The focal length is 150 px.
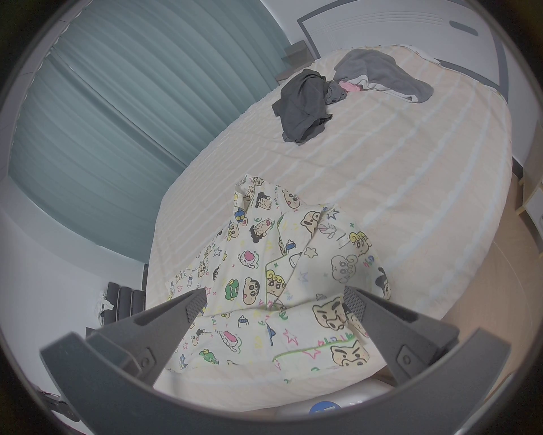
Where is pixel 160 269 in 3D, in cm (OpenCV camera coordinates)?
(-51.4, 24.1, 56.0)

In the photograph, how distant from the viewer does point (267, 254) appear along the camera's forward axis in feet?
0.94

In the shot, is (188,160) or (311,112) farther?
(188,160)

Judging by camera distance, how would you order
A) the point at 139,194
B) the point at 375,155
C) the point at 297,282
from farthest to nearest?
1. the point at 139,194
2. the point at 375,155
3. the point at 297,282

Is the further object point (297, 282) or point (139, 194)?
point (139, 194)

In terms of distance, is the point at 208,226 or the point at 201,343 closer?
the point at 201,343

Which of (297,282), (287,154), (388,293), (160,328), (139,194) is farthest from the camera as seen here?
(139,194)

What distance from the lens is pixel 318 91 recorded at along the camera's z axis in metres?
0.37

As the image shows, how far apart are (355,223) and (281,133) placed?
451 millimetres

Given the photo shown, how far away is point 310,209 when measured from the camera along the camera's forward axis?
261 mm

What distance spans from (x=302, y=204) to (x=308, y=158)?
152 mm

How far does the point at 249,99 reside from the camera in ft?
3.94

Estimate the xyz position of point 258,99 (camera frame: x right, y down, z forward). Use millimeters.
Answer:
(-128, -1194, 1234)

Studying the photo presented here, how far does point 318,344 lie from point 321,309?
0.05 metres

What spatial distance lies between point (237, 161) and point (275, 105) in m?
0.37

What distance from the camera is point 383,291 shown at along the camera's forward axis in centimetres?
14.1

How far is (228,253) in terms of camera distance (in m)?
0.36

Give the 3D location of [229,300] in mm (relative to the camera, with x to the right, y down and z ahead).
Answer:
(-92, 183, 294)

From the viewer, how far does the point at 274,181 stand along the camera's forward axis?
15.62 inches

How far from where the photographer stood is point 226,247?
366 mm

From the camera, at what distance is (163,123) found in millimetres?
993

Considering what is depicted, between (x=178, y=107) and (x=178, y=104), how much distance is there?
0.094ft

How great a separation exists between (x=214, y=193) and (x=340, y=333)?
58.6 centimetres
